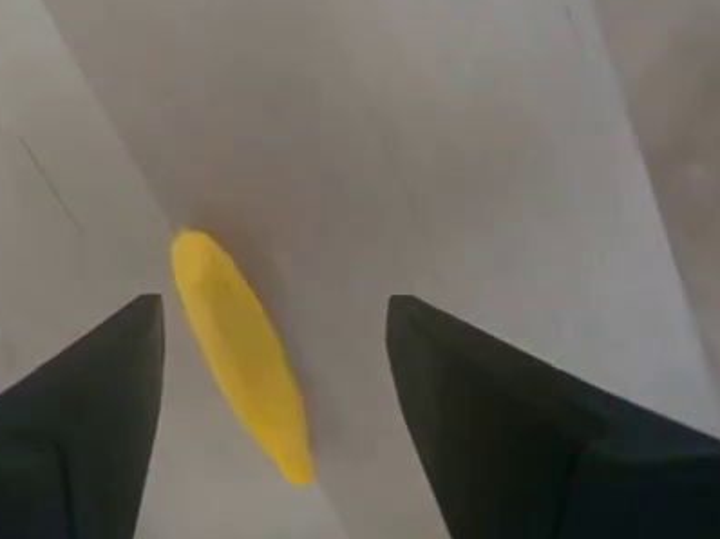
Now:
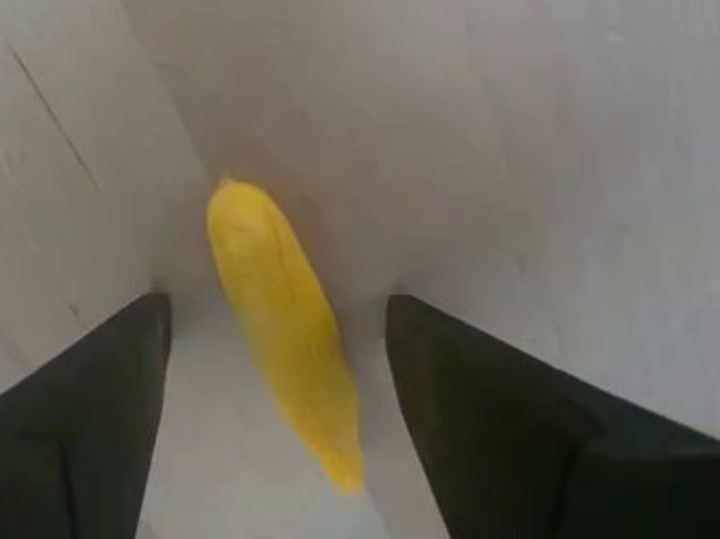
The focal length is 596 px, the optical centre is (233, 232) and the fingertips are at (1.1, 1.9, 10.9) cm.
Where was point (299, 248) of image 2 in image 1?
[244, 282]
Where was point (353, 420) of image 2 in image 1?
[302, 426]
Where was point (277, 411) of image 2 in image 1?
[235, 419]
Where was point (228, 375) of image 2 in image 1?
[194, 386]
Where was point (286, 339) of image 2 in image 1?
[237, 355]
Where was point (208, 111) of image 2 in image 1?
[170, 174]
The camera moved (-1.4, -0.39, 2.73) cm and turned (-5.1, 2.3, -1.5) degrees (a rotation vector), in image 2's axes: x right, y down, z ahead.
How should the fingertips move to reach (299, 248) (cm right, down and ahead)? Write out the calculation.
Same point in image 1: (244, 282)
Lens distortion: small
Without the rotation = (244, 282) rotated by (5.1, -2.3, 1.5) degrees = (219, 229)
Shift in x = 219 − 299 = -80 px
Pixels from centre = 219 − 233 = -14 px
Depth = (focal length × move right − pixels from centre × move ahead) / shift = (596 × (-1.4) − (-14) × 2.73) / (-80) = (-834.4 − (-38.22)) / (-80) = -796.18 / (-80) = 10.0 cm
Right of the camera = (x − centre x) × depth / focal length = (299 − 233) × 10.0 / 596 = 1.1 cm
Down from the camera = (y − centre y) × depth / focal length = (248 − 232) × 10.0 / 596 = 0.3 cm
Offset = (right, down, depth) − fingertips = (1.1, 0.3, 10.0) − (1.1, 1.9, 10.9) = (0.0, -1.6, -0.9) cm
Would the fingertips close on that exact spot? no
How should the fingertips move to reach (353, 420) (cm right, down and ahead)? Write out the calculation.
Same point in image 1: (302, 426)
Lens distortion: small
Without the rotation = (302, 426) rotated by (5.1, -2.3, 1.5) degrees = (272, 370)
Shift in x = 272 − 353 = -81 px
Pixels from centre = 272 − 233 = 39 px
Depth = (focal length × move right − pixels from centre × move ahead) / shift = (596 × (-1.4) − 39 × 2.73) / (-81) = (-834.4 − 106.47) / (-81) = -940.87 / (-81) = 11.6 cm
Right of the camera = (x − centre x) × depth / focal length = (353 − 233) × 11.6 / 596 = 2.3 cm
Down from the camera = (y − centre y) × depth / focal length = (420 − 232) × 11.6 / 596 = 3.7 cm
Offset = (right, down, depth) − fingertips = (2.3, 3.7, 11.6) − (1.1, 1.9, 10.9) = (1.2, 1.8, 0.7) cm
Would the fingertips close on that exact spot? no
